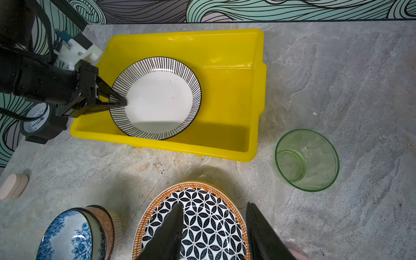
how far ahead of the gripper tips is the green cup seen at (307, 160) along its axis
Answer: 157 millimetres
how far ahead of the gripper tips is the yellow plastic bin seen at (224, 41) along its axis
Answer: 297 millimetres
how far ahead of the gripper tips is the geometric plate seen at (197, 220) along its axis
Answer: 114 millimetres
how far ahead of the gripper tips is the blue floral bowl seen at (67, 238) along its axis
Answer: 93 millimetres
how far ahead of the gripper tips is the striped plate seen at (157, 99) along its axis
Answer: 303 millimetres
